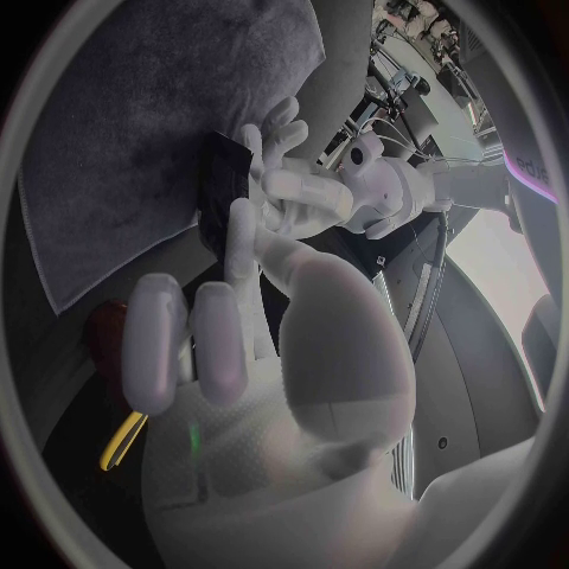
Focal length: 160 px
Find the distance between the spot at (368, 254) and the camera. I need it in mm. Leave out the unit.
2687
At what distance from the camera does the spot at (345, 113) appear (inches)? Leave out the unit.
16.2
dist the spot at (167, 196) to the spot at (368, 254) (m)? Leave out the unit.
3.113
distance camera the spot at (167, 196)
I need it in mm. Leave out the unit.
147
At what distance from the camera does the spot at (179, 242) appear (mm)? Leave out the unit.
222
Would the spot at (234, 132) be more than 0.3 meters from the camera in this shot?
no
